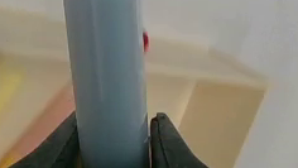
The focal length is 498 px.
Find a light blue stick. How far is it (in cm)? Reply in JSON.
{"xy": [100, 49], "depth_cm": 10.3}
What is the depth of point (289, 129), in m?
0.55
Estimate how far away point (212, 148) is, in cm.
39.9
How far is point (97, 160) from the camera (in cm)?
11.1
